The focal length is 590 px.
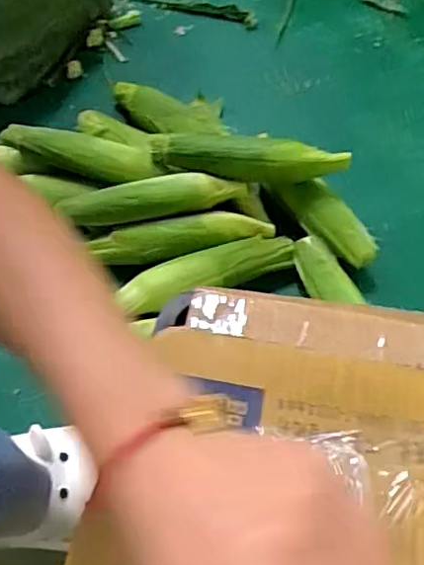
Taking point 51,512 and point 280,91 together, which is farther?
point 280,91

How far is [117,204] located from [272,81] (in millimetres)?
376

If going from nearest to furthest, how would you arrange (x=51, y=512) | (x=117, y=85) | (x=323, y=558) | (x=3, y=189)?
(x=323, y=558), (x=3, y=189), (x=51, y=512), (x=117, y=85)

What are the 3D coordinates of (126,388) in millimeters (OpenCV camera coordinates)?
(-38, 46, 260)

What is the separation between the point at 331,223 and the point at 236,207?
0.121 metres

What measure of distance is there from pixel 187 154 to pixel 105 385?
51.6 centimetres

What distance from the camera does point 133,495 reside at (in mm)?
226

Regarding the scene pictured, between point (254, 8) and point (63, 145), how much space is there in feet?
1.573

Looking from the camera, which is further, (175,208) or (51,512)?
(175,208)

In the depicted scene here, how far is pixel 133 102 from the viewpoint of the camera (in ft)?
2.860

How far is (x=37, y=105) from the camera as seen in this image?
955 millimetres

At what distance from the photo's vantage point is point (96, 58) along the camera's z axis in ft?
3.246

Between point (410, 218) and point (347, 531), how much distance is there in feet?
2.204

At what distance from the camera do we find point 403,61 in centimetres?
95.8

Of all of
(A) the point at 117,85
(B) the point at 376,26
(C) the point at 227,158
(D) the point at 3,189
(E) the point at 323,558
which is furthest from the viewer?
(B) the point at 376,26

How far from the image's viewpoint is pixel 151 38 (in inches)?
40.78

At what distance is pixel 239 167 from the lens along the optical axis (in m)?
0.733

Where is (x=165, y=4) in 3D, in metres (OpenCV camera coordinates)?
(-0.085, -0.506, 1.053)

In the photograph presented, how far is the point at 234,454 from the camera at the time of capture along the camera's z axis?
0.229m

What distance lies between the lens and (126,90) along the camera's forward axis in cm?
89.4

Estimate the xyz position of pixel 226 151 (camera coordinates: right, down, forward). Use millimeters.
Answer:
(18, -161, 723)

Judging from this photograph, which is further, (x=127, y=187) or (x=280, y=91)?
(x=280, y=91)

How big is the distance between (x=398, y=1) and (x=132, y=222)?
0.675 m
